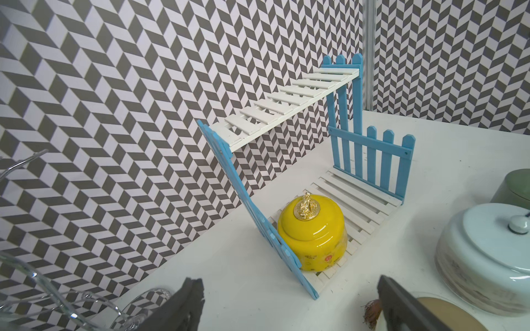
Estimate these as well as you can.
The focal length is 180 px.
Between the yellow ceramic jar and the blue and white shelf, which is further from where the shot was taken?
I'd go with the blue and white shelf.
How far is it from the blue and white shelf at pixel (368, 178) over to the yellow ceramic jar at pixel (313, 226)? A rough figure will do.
They're about 10 inches apart.
